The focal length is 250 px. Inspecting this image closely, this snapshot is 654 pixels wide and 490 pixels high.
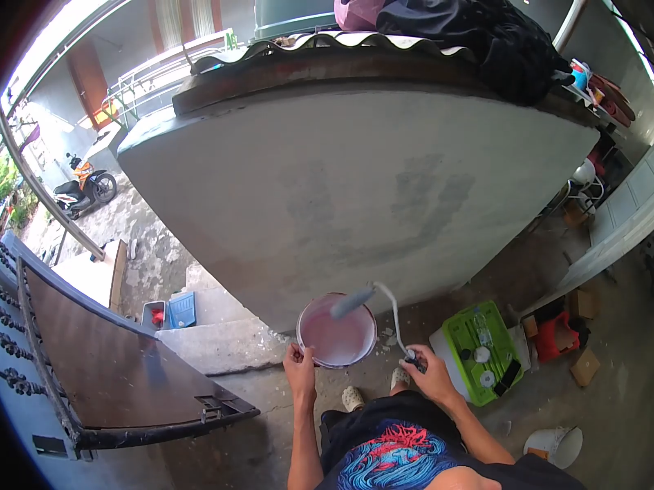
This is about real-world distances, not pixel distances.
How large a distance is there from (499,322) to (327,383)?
1050 millimetres

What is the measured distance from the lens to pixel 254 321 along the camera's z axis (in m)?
1.468

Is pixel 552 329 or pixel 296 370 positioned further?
pixel 552 329

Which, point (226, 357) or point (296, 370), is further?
point (226, 357)

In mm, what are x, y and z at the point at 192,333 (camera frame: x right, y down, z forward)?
(-891, 558, 1398)

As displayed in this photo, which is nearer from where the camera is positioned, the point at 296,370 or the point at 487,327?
the point at 296,370

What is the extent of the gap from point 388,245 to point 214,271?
0.522m

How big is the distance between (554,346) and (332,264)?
64.03 inches

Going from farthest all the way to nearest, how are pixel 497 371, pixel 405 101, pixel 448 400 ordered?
pixel 497 371 > pixel 448 400 > pixel 405 101

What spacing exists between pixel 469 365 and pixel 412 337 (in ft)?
1.462

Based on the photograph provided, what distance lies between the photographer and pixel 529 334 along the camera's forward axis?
125.2cm

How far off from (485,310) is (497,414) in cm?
82.9

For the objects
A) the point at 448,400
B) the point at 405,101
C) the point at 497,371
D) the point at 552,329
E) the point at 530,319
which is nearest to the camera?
the point at 405,101

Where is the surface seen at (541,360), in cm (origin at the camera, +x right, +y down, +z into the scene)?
(147.5, 82.7, 114.6)

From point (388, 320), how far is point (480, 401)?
763 mm

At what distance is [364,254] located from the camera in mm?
770

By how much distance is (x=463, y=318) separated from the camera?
1161 millimetres

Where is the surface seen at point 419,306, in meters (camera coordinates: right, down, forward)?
(0.591, 0.401, 1.523)

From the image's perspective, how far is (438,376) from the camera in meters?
0.413

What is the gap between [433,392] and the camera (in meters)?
0.396

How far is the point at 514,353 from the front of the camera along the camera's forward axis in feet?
3.317

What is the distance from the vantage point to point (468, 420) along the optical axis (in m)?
0.336

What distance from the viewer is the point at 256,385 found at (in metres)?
1.338
